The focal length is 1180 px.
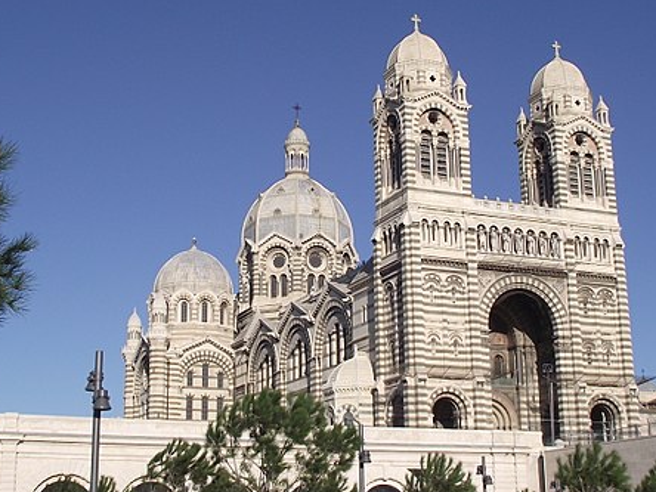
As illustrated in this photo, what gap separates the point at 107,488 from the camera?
4191 centimetres

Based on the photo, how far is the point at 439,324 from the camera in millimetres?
67427

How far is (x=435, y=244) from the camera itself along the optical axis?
68.4m

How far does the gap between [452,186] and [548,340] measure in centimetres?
1109

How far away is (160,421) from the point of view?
55.0 meters

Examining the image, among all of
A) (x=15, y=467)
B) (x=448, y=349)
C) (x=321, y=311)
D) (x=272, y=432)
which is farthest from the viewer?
(x=321, y=311)

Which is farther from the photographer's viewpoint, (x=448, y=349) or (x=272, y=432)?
(x=448, y=349)

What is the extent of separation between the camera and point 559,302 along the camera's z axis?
71212 millimetres

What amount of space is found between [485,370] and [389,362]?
18.2 feet

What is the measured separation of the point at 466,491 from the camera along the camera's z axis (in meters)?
39.9

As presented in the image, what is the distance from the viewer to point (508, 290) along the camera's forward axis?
7014 centimetres

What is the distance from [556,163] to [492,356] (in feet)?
41.8

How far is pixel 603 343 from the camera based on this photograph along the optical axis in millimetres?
71944

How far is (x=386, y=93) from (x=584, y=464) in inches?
1475

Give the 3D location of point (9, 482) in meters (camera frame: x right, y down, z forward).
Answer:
(-13.39, 9.94, 49.83)

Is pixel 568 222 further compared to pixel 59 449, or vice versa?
pixel 568 222

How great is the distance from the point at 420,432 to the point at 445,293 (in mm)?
10790

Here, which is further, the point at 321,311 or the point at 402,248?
the point at 321,311

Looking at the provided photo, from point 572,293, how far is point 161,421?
28224 millimetres

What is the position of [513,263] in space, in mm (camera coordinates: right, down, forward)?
(10975, 1045, 70296)

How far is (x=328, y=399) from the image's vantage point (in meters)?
69.5

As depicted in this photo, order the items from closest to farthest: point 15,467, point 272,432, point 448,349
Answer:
point 272,432 → point 15,467 → point 448,349

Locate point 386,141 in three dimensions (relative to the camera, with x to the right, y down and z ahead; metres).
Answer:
(3.59, -6.45, 72.74)
